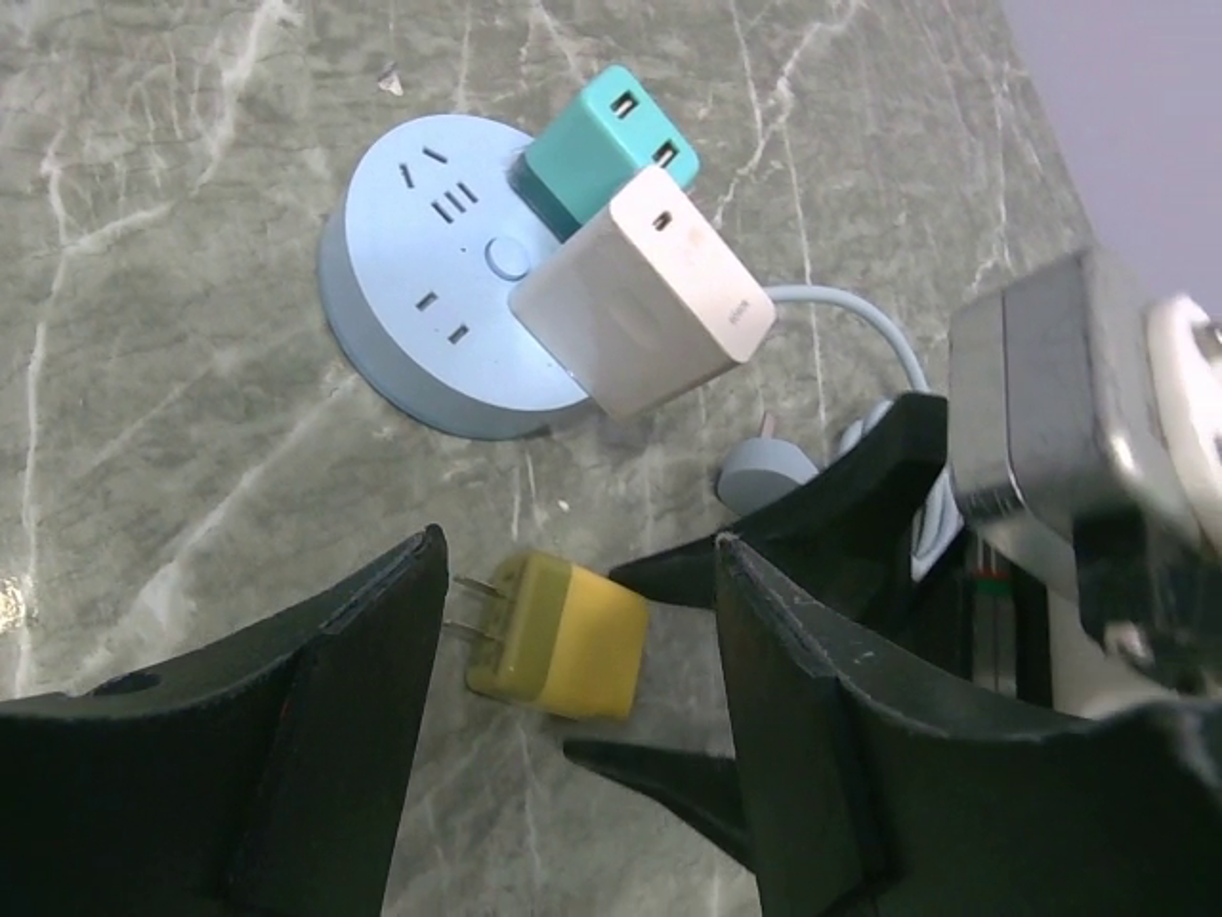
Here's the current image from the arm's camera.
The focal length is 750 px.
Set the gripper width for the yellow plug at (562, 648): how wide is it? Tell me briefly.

It's about 4.8 cm across.

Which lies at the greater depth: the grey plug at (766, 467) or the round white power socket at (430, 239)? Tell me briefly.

The grey plug is deeper.

